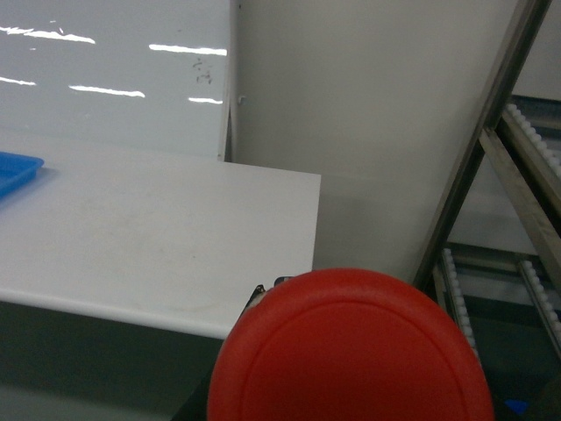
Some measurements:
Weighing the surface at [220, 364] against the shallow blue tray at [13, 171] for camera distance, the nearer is the surface at [220, 364].
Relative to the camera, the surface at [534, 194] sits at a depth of 754 millimeters.
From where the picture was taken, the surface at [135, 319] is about 468 millimeters away.
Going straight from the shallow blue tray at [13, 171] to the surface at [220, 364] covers 866 millimeters.
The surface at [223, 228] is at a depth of 649 millimeters.
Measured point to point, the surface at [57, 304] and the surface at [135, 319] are 108 millimeters apart.
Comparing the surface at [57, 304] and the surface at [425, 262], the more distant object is the surface at [425, 262].
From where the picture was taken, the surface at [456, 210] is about 1066 millimeters away.
